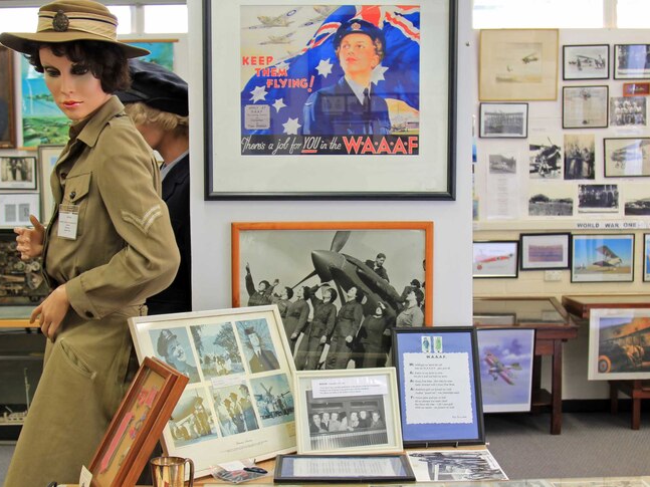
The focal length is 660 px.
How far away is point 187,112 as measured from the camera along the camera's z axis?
7.19 feet

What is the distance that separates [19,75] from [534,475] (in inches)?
170

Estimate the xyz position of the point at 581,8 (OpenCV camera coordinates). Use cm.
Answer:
(187, -172, 490)

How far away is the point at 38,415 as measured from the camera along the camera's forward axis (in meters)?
1.48

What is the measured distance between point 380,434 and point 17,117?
411 cm

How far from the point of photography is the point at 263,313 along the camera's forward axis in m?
1.81

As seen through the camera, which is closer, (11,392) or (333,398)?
(333,398)

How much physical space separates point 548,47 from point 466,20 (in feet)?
10.7

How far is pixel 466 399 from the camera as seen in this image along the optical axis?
1.80m

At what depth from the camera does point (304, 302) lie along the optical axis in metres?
1.89

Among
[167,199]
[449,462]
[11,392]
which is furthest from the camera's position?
[11,392]

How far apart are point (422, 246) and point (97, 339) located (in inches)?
35.6

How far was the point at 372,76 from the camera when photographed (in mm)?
1864

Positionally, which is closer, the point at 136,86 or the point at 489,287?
the point at 136,86

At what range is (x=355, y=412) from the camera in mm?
1702

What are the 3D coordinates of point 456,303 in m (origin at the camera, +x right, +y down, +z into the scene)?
(0.38, 0.17, 1.91)

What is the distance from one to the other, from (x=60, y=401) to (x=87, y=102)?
70cm

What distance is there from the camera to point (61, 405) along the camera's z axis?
58.5 inches

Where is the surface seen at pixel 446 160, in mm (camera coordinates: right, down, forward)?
(344, -236, 1887)

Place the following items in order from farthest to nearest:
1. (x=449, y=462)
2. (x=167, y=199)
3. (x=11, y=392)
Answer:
(x=11, y=392)
(x=167, y=199)
(x=449, y=462)

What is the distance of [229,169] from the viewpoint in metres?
1.86

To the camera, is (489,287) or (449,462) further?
(489,287)

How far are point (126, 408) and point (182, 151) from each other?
1011mm
